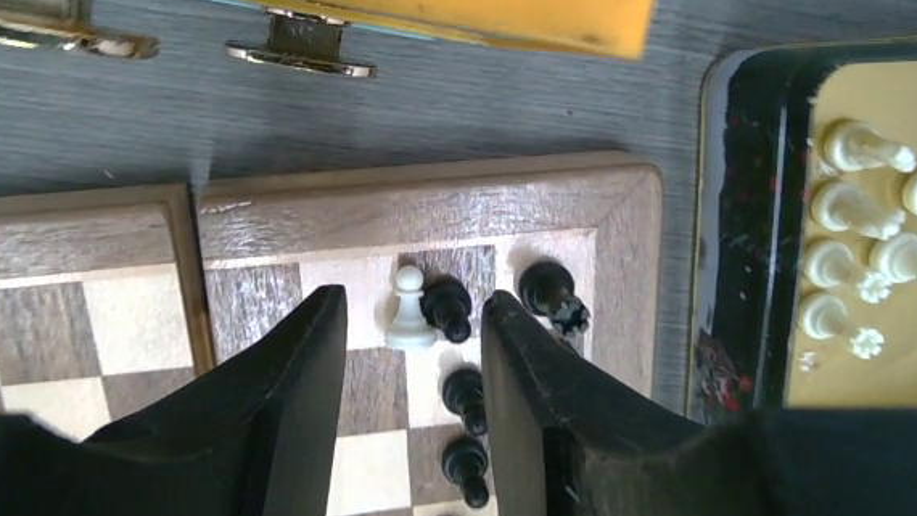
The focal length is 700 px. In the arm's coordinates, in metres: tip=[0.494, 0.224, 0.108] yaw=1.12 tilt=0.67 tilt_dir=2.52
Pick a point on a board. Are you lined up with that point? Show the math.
Board: at (304, 230)
Where the gripper would land if lowered straight down: (385, 229)
Offset right in the picture ≈ -0.025 m
Offset up in the picture ≈ 0.000 m
Picture right, in the arm's axes = (cos(yaw), sin(yaw)) = (cos(1.12), sin(1.12)) = (0.436, 0.900)
Picture up, in the arm's axes = (-sin(yaw), cos(yaw)) = (-0.900, 0.436)
Move = offset right × picture right + offset up × picture up = -0.025 × (0.436, 0.900) + 0.000 × (-0.900, 0.436) = (-0.011, -0.023) m
Target = tip + move = (0.494, 0.224) + (-0.011, -0.023) = (0.483, 0.201) m
Length of the move = √((-0.011)² + (-0.023)²) = 0.025 m
Lined up (within 0.02 m)? 0.025 ≥ 0.02, so no
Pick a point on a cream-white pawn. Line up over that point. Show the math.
Cream-white pawn: at (821, 319)
Where the gripper would land if lowered straight down: (385, 229)
Offset right in the picture ≈ 0.161 m
Offset up in the picture ≈ -0.043 m
Picture right, in the arm's axes = (cos(yaw), sin(yaw)) = (cos(1.12), sin(1.12)) = (0.436, 0.900)
Picture up, in the arm's axes = (-sin(yaw), cos(yaw)) = (-0.900, 0.436)
Move = offset right × picture right + offset up × picture up = 0.161 × (0.436, 0.900) + (-0.043) × (-0.900, 0.436) = (0.109, 0.126) m
Target = tip + move = (0.494, 0.224) + (0.109, 0.126) = (0.603, 0.350) m
Length of the move = √(0.109² + 0.126²) = 0.167 m
Already lined up (within 0.02 m)? 0.167 ≥ 0.02, so no
